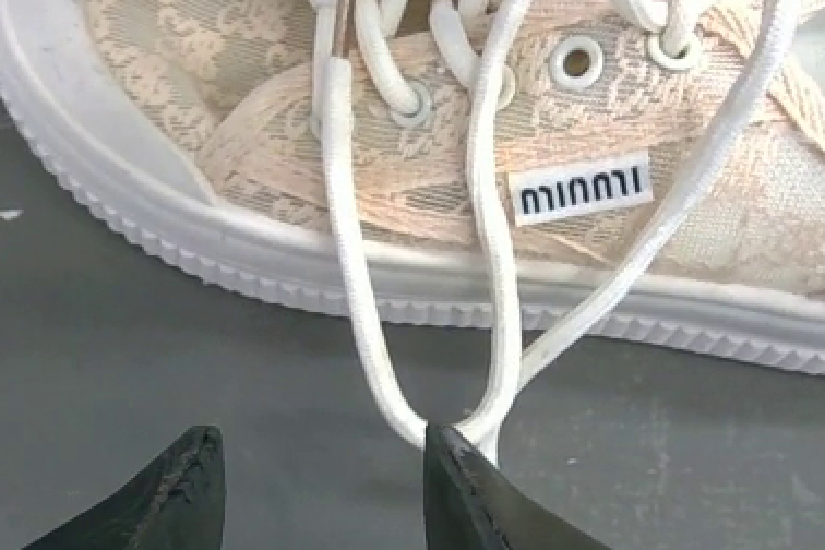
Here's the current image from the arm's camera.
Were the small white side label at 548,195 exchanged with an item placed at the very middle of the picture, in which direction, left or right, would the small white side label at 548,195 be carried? left
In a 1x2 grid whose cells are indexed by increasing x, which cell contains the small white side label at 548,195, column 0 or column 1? column 1
